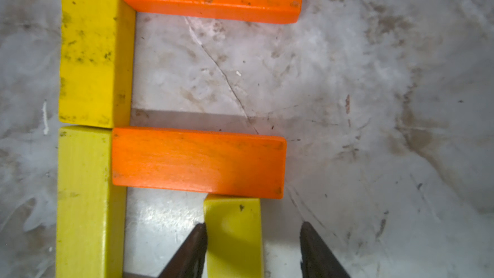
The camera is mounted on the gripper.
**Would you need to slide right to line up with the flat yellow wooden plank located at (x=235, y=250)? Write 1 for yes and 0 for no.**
0

